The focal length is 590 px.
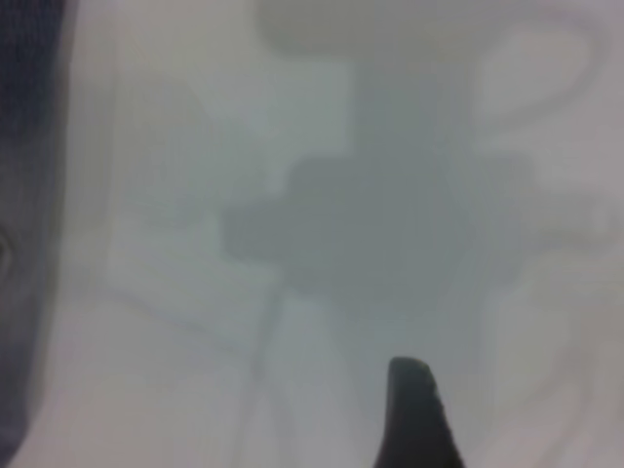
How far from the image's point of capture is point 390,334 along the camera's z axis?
0.820ft

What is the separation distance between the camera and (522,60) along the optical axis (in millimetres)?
222

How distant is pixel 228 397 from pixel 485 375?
0.364 feet

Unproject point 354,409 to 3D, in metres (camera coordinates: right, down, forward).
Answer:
(0.020, 0.074, 0.258)

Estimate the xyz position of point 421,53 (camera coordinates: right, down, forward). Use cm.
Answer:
(4.2, -6.9, 21.9)

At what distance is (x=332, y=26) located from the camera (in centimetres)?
21.3

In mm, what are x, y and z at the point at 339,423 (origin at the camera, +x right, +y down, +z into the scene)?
(14, 80, 259)

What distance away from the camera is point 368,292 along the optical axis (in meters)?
0.243

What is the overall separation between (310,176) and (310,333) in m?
0.066

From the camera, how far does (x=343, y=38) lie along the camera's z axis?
0.705 ft

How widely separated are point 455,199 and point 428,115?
0.035 m

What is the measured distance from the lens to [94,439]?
0.245 metres

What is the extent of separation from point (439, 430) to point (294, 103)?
0.150 m

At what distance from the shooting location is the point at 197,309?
0.775 feet

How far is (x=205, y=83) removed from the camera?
0.212m

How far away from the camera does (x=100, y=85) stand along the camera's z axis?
20.9cm

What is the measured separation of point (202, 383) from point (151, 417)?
2.5 cm

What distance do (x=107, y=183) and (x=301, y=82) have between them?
80 millimetres
